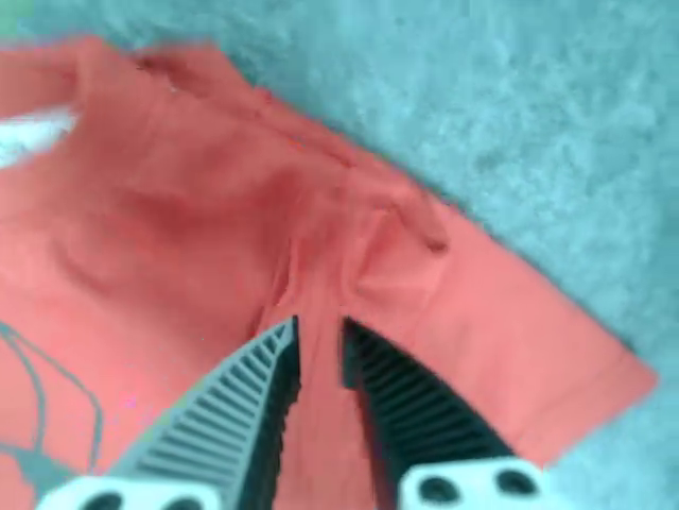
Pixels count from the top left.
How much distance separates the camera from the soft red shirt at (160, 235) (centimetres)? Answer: 12.8
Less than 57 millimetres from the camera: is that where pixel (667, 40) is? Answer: no
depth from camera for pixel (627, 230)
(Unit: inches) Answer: 5.9
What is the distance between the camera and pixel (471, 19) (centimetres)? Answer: 13.4
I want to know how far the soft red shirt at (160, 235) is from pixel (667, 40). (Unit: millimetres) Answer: 150
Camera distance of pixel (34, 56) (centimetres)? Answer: 10.7
